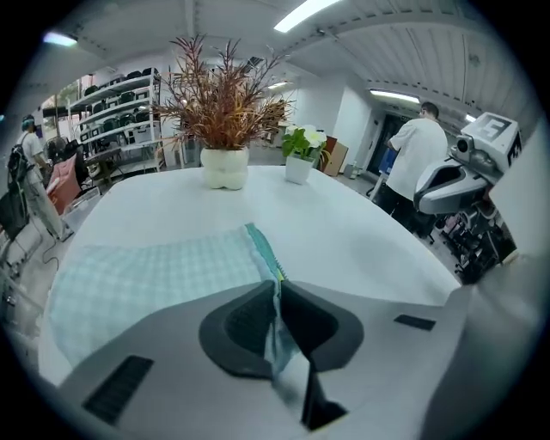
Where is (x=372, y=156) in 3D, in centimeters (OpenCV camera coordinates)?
(349.5, -228.1, 380.1)

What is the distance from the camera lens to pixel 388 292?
12.6 cm

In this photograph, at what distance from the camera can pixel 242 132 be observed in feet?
0.609

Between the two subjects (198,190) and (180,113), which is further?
(198,190)

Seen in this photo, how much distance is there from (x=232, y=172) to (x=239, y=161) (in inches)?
0.98

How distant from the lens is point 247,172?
0.869 ft

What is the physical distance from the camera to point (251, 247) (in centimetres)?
15.2

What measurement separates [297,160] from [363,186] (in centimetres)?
396.6

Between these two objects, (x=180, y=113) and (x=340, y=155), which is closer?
(x=180, y=113)

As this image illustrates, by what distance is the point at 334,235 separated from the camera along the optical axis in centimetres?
19.9

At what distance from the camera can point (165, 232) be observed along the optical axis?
14.1 centimetres

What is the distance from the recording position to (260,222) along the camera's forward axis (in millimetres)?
194

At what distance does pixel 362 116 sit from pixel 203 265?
4.501 metres

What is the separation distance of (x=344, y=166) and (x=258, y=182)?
4031mm

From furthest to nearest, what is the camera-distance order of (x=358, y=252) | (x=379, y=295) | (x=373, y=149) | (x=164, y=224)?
(x=373, y=149)
(x=358, y=252)
(x=164, y=224)
(x=379, y=295)

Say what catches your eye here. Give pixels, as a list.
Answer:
- cloth [155, 288]

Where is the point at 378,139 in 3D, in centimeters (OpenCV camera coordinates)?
(358.5, -280.6, 341.1)

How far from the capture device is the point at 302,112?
2968mm
